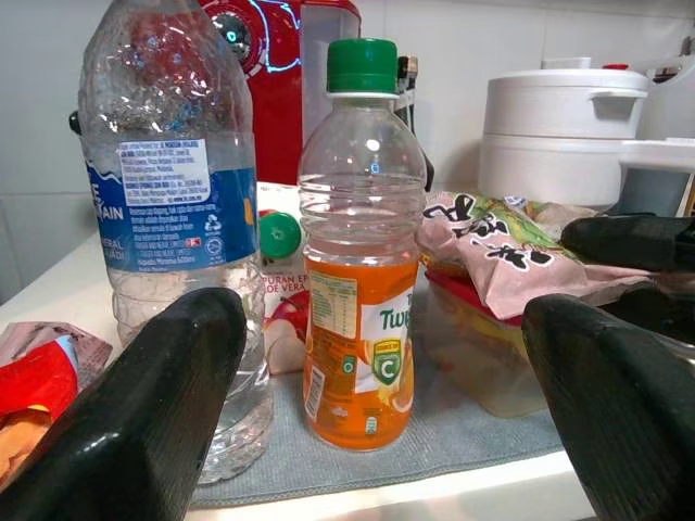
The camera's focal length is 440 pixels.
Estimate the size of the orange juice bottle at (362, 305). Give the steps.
Real span ~ 18.2 cm
Edge pixels: (362, 39), (362, 449)
Apparent span = 449 - 39 = 410 px
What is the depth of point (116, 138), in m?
0.142
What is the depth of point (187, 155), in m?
0.147
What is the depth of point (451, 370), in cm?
26.9
